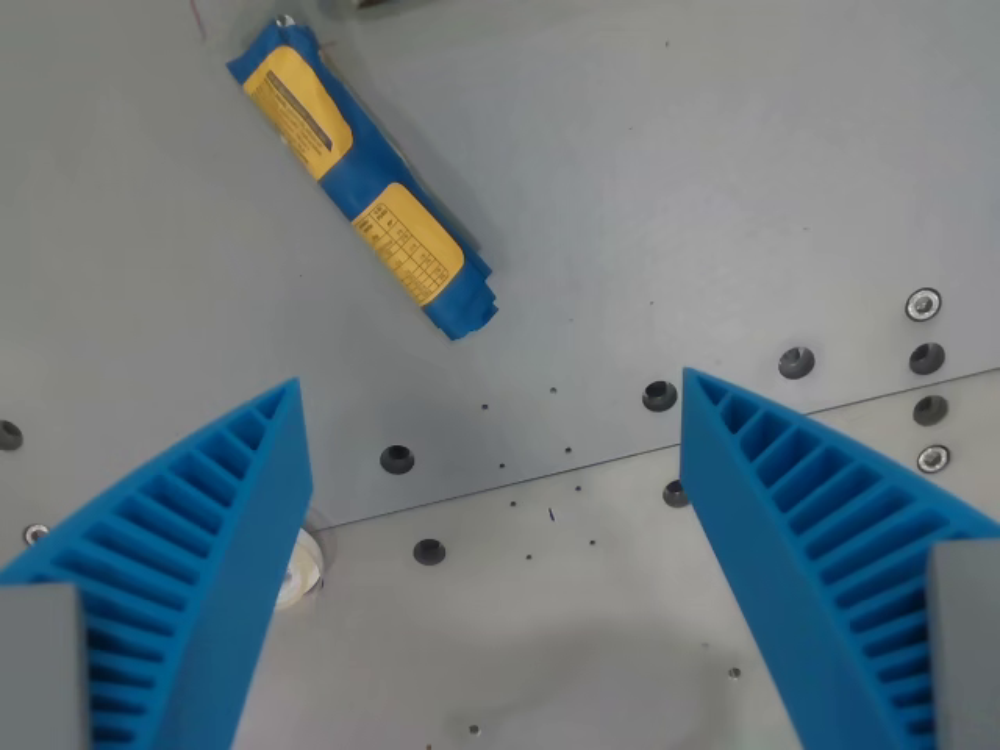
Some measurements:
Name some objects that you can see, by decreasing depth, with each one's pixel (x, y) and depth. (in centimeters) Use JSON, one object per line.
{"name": "white tape roll", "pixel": [305, 566], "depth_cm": 50.7}
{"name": "blue and yellow package", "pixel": [285, 74], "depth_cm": 38.3}

